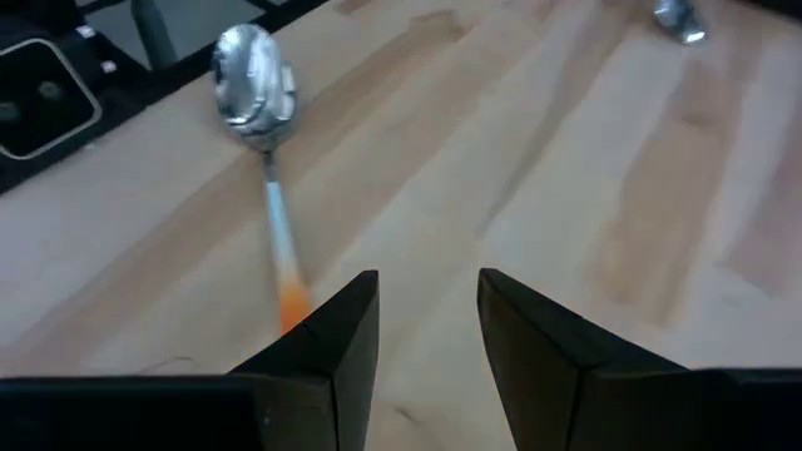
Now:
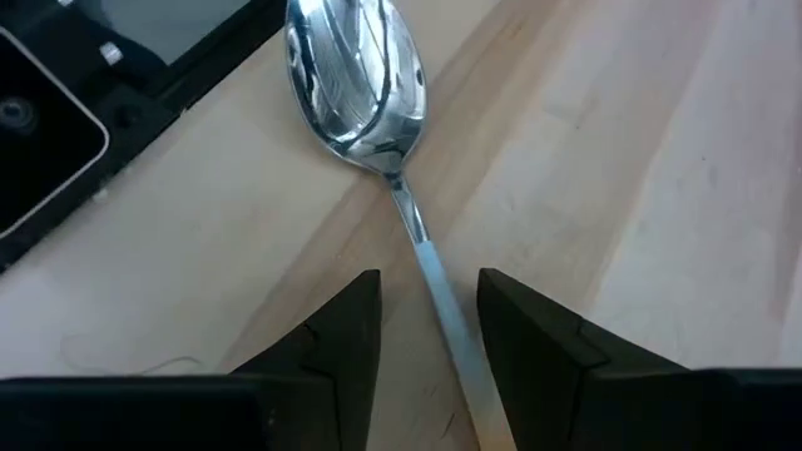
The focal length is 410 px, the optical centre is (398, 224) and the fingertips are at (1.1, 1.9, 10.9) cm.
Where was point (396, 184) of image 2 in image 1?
[267, 158]
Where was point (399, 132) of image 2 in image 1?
[269, 124]
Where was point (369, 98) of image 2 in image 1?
[251, 98]
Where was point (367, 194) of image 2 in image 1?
[249, 163]
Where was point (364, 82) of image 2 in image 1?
[252, 90]
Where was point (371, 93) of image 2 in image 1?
[254, 96]
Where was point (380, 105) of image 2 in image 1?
[260, 105]
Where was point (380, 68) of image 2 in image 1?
[262, 83]
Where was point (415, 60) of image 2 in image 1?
[288, 83]
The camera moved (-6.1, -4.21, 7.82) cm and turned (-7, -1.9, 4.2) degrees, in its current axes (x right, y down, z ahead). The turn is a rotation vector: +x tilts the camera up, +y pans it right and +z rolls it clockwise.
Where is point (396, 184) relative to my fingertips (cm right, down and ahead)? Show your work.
Match in image 1: (267, 158)
Lens distortion: small
Without the rotation = (267, 158) rotated by (7, 1.9, -4.2) degrees = (272, 116)
Parallax in x = 272 - 396 = -124 px
Pixels from centre = 272 - 398 = -126 px
Depth = (focal length × move right - pixels from centre × move ahead) / parallax = (410 × (-6.1) - (-126) × 7.82) / (-124) = (-2501 - (-985.32)) / (-124) = -1515.68 / (-124) = 12.2 cm
Right of the camera = (x - centre x) × depth / focal length = (396 - 398) × 12.2 / 410 = -0.1 cm
Down from the camera = (y - centre y) × depth / focal length = (184 - 224) × 12.2 / 410 = -1.2 cm
From the fingertips = (right, down, depth) - fingertips = (-0.1, -1.2, 12.2) - (1.1, 1.9, 10.9) = (-1.2, -3.1, 1.3) cm
Is that point where the fingertips would close? no
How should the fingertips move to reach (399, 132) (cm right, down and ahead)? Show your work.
Match in image 1: (269, 124)
Lens distortion: small
Without the rotation = (269, 124) rotated by (7, 1.9, -4.2) degrees = (270, 80)
Parallax in x = 270 - 399 = -129 px
Pixels from centre = 270 - 398 = -128 px
Depth = (focal length × move right - pixels from centre × move ahead) / parallax = (410 × (-6.1) - (-128) × 7.82) / (-129) = (-2501 - (-1000.96)) / (-129) = -1500.04 / (-129) = 11.6 cm
Right of the camera = (x - centre x) × depth / focal length = (399 - 398) × 11.6 / 410 = 0.0 cm
Down from the camera = (y - centre y) × depth / focal length = (132 - 224) × 11.6 / 410 = -2.6 cm
From the fingertips = (right, down, depth) - fingertips = (0.0, -2.6, 11.6) - (1.1, 1.9, 10.9) = (-1.1, -4.5, 0.7) cm
Is that point where the fingertips would close? no
